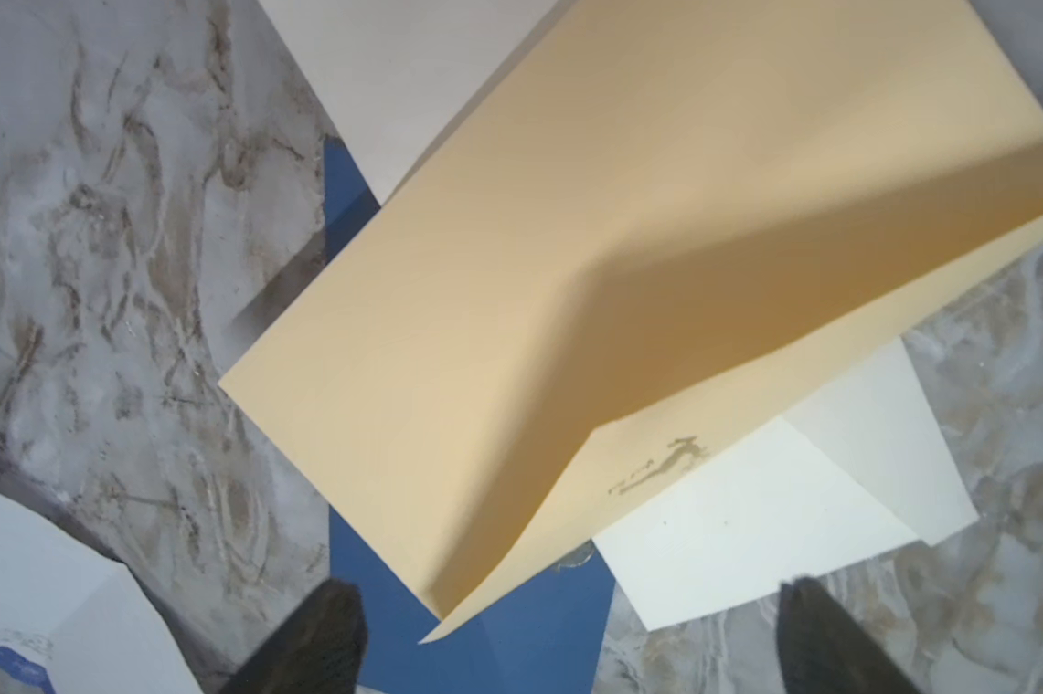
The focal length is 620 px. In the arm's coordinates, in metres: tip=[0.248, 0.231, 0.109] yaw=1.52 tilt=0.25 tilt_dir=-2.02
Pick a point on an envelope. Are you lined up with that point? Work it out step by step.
Envelope: pixel (765, 155)
Going straight down, the gripper lands at: (626, 419)
Offset right in the picture ≈ 0.026 m
Offset up in the picture ≈ 0.050 m
Picture right, in the arm's axes = (cos(yaw), sin(yaw)) = (cos(1.52), sin(1.52)) = (0.051, 0.999)
Picture up, in the arm's axes = (-sin(yaw), cos(yaw)) = (-0.999, 0.051)
Move = offset right × picture right + offset up × picture up = 0.026 × (0.051, 0.999) + 0.050 × (-0.999, 0.051) = (-0.049, 0.029) m
Target = tip + move = (0.248, 0.231) + (-0.049, 0.029) = (0.199, 0.260) m
Distance to move = √((-0.049)² + 0.029²) = 0.057 m
Lined up (within 0.02 m)? 0.057 ≥ 0.02, so no
